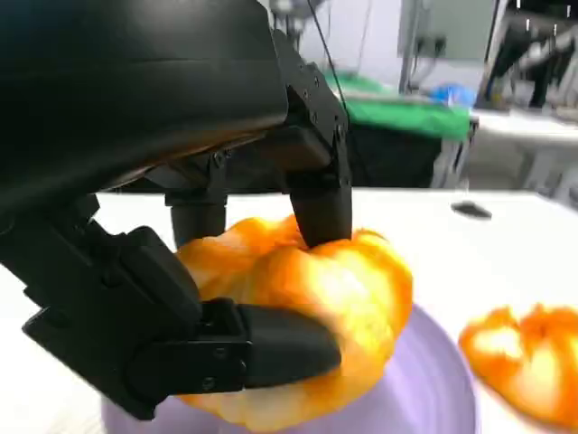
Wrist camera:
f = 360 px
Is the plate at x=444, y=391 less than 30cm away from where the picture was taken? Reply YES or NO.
YES.
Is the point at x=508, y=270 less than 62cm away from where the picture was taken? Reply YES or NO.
YES.
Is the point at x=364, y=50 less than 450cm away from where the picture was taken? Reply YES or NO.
YES.
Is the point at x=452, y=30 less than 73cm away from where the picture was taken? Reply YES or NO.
NO.
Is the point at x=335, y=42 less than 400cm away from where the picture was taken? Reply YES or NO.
YES.
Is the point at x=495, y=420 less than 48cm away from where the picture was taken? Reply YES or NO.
YES.
